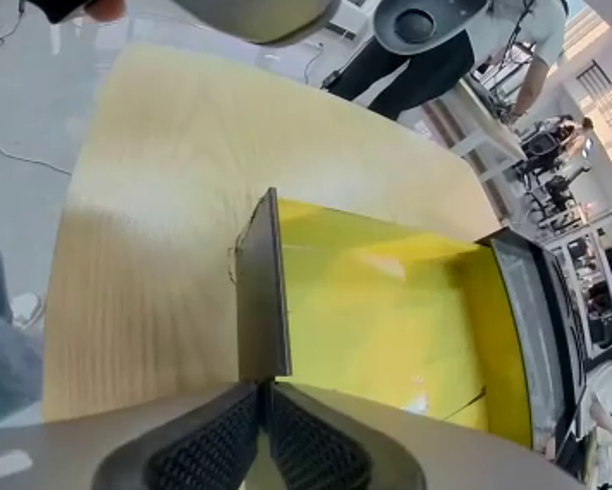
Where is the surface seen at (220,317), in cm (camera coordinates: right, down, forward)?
(-9.6, 8.3, 27.9)

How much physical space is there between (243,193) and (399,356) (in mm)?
342

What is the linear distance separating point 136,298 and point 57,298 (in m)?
0.086

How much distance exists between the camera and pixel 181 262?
0.278 metres

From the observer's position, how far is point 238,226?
33.1cm

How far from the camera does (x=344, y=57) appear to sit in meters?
3.922

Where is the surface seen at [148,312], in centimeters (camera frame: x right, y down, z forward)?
(-16.6, 7.2, 24.0)

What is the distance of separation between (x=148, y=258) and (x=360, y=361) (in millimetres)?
309

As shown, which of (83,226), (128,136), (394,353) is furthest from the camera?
(394,353)

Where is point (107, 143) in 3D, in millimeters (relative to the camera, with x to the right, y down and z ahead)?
(-259, -139, 275)

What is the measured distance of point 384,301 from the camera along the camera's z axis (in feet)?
1.357

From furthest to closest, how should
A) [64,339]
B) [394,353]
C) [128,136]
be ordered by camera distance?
[394,353] → [128,136] → [64,339]

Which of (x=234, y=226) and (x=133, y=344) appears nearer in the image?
(x=133, y=344)

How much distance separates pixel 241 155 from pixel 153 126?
0.137 meters

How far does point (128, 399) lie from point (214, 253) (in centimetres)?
18.9

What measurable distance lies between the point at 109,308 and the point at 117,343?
0.037m

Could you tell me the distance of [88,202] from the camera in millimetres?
241

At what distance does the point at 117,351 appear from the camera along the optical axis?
210 mm

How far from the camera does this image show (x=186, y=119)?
351mm

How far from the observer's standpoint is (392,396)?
1.141ft

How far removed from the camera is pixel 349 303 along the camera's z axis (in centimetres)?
37.7

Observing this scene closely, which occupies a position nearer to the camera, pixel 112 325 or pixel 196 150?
pixel 112 325

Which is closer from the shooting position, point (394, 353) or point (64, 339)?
point (64, 339)
